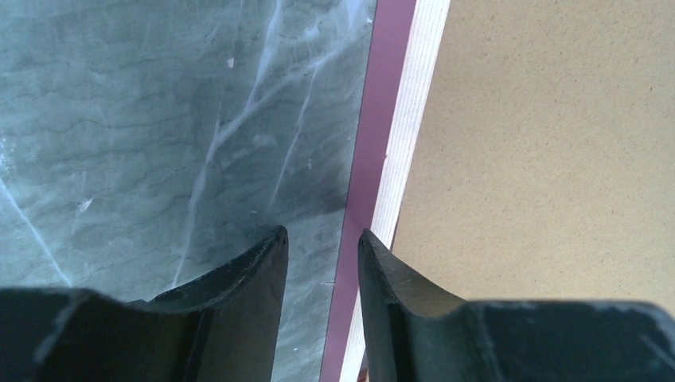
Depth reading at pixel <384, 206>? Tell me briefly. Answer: Maybe 16.6 centimeters.
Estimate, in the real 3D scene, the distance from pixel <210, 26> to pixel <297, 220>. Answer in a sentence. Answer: It's about 8.3 centimeters.
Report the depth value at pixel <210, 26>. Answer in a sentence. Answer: I'd say 9.8 centimeters.
